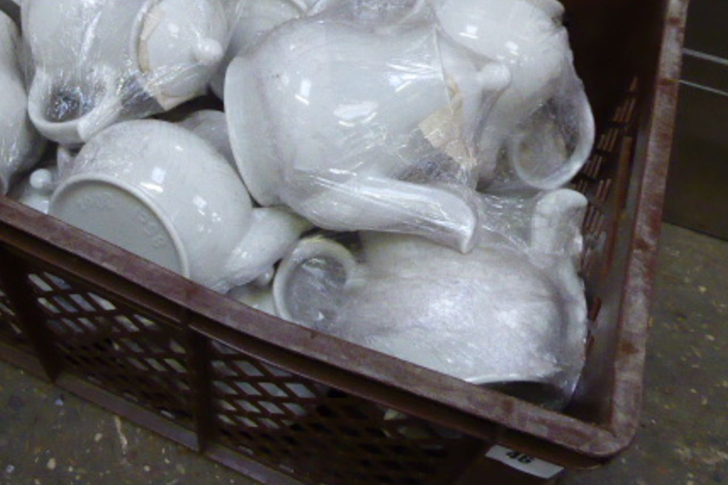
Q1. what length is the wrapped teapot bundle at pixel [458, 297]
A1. It comes to about 21.4 cm.

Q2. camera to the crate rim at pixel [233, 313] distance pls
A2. Somewhere near 59.2 cm.

